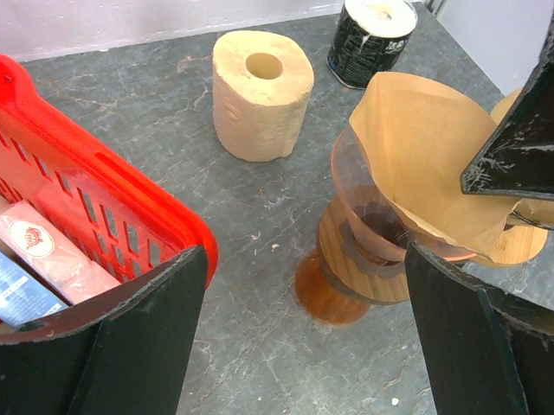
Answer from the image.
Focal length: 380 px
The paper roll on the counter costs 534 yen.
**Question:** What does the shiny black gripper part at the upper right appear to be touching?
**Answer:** Light brown paper

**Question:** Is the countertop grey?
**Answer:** Yes, it is grey

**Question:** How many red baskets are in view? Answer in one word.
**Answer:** One

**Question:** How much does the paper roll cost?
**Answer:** 534 yen

**Question:** Grasp planning: width of the paper roll at (263, 82) (cm)? A rough figure will do. Digits only.
**Answer:** 11

